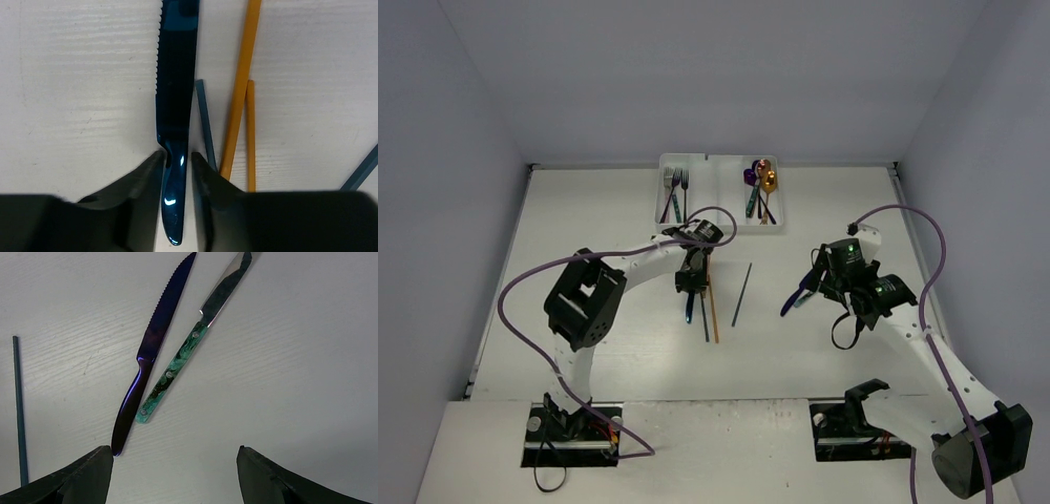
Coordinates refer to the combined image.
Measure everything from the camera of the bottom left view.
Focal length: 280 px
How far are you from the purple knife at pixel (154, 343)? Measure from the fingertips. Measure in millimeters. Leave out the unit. 159
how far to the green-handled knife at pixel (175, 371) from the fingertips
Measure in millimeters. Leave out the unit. 140
